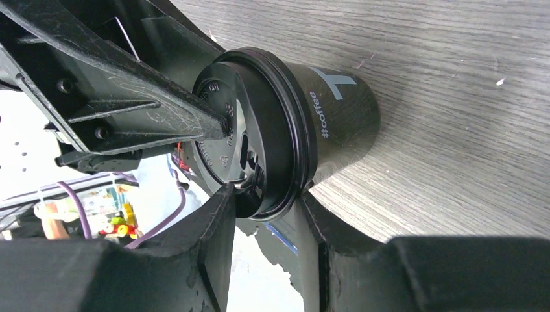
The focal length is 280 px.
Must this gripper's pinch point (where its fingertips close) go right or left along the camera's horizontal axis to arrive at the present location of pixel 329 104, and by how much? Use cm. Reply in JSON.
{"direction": "right", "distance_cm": 3.1}

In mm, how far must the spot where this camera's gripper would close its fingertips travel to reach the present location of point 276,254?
179

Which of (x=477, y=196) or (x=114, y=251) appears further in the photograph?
(x=477, y=196)

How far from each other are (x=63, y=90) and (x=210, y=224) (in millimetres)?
108

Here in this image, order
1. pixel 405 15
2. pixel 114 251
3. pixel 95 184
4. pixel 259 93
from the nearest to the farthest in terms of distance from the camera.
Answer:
pixel 114 251 → pixel 259 93 → pixel 405 15 → pixel 95 184

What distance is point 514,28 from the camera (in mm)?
126

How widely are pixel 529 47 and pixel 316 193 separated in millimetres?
164

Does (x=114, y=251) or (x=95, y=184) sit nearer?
(x=114, y=251)

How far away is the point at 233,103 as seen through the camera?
0.129m

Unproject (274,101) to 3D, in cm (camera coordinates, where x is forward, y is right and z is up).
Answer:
(11.5, 0.1, 2.4)

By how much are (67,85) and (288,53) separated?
15.9 centimetres

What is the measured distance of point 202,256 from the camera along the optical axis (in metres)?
0.075

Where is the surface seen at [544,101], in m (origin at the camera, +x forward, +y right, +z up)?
(0.124, 0.121, 0.026)

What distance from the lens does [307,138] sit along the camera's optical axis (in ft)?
0.375

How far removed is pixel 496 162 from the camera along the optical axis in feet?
0.465

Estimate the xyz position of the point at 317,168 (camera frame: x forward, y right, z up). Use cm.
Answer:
(12.9, 2.1, -0.4)

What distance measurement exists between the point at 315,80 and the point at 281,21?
122 millimetres

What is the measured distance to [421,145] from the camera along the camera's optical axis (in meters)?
0.168

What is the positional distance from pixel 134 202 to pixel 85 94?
0.763 m

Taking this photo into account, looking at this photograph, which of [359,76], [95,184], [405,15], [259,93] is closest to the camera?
[259,93]

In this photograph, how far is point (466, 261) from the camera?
0.106 feet

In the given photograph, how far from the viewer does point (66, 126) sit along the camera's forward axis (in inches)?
5.64

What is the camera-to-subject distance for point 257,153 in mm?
116

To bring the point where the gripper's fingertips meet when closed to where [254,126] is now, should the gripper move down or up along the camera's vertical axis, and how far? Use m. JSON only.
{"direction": "up", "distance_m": 0.031}

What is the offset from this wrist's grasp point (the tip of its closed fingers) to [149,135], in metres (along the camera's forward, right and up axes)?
(0.006, -0.065, 0.031)

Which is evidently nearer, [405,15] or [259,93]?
[259,93]
